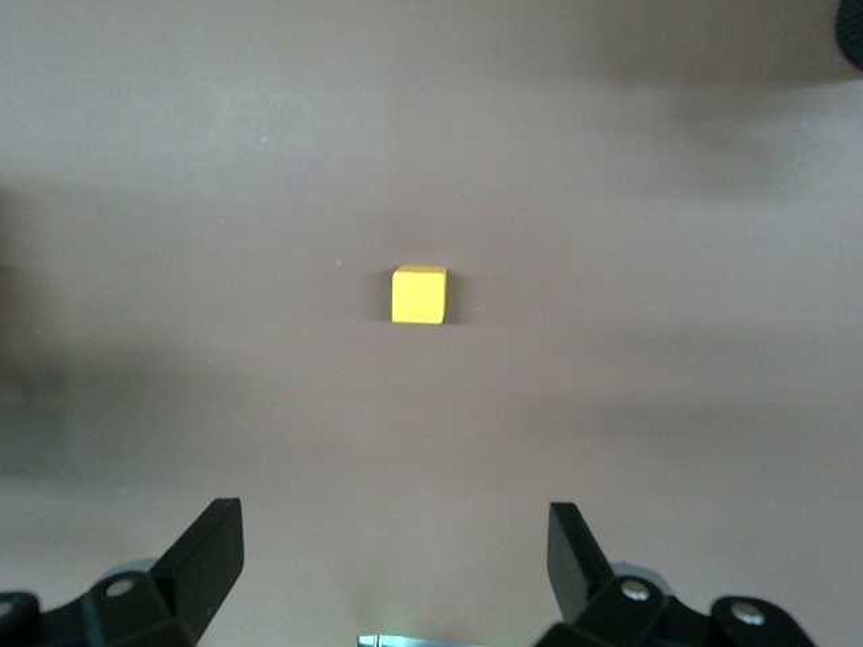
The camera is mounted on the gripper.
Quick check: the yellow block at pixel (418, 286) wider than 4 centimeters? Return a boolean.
true
